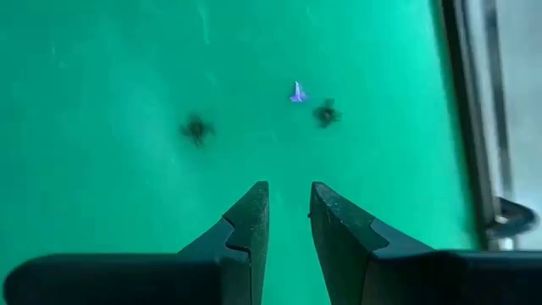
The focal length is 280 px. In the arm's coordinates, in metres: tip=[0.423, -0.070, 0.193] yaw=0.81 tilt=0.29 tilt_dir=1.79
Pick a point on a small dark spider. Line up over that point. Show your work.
Small dark spider: pixel (328, 115)
Where the gripper would land: (250, 146)
Error right in the image ≈ 0.089 m
Error up in the image ≈ 0.034 m
Image right, in the arm's axes = (cos(yaw), sin(yaw)) = (cos(0.81), sin(0.81)) = (0.689, 0.724)
Image up, in the arm's axes = (-sin(yaw), cos(yaw)) = (-0.724, 0.689)
Move = error right · image right + error up · image up = 0.089 · (0.689, 0.724) + 0.034 · (-0.724, 0.689) = (0.037, 0.088) m
Target = tip + move = (0.423, -0.070) + (0.037, 0.088) = (0.460, 0.018) m
Length of the move = √(0.037² + 0.088²) = 0.095 m
Already lined up (within 0.02 m)? 0.095 ≥ 0.02, so no
